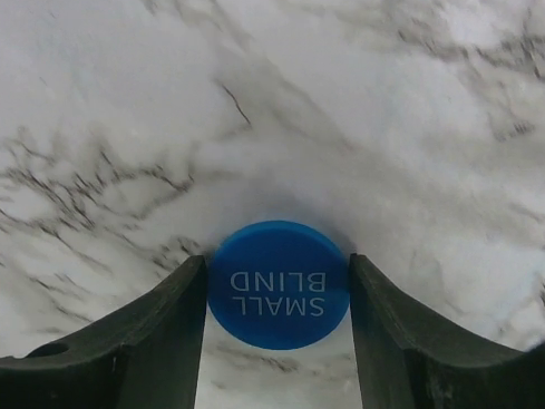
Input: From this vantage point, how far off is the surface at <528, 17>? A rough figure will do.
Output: Around 5 inches.
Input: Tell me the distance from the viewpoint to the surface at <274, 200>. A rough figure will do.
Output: Around 6 inches.
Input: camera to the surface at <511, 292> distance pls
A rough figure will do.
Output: Around 6 inches.
